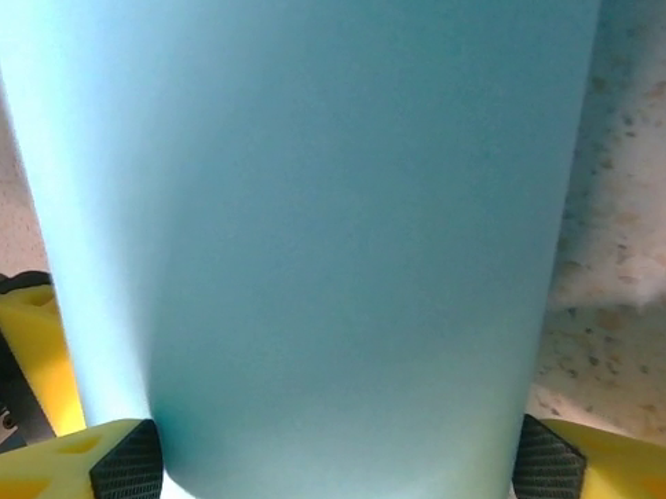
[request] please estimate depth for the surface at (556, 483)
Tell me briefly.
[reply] The depth is 0.078 meters.
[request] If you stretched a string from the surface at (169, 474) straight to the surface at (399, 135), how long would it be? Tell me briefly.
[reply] roughly 0.070 meters
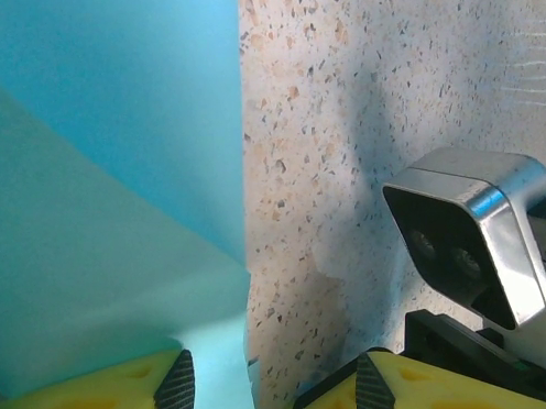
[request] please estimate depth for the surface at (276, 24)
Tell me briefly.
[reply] The depth is 0.104 meters.
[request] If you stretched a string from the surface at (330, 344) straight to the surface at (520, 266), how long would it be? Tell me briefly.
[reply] roughly 0.075 meters
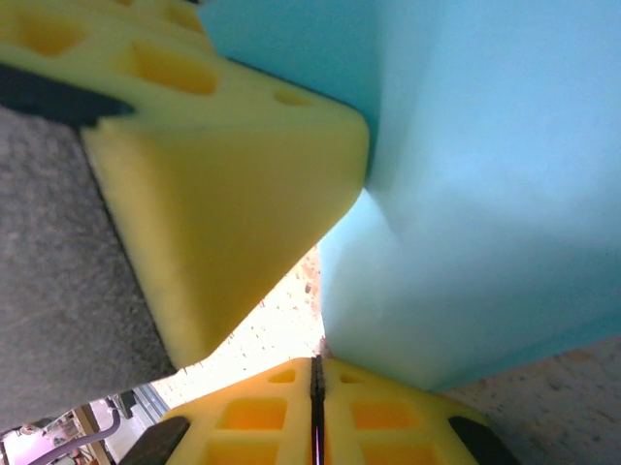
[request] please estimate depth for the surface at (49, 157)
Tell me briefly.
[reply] The depth is 0.028 meters.
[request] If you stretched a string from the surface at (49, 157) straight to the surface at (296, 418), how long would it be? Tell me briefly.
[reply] roughly 0.053 meters
